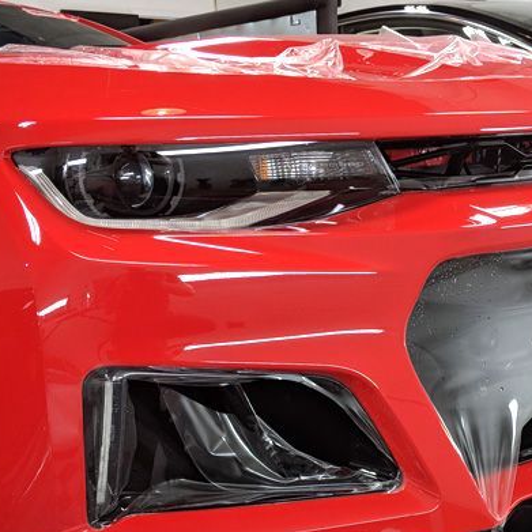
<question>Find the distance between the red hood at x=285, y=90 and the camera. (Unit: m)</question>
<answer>1.81 m</answer>
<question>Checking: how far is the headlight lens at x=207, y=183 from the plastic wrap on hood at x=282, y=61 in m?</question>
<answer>0.50 m</answer>
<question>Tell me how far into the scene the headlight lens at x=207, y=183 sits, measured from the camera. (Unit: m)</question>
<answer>1.71 m</answer>
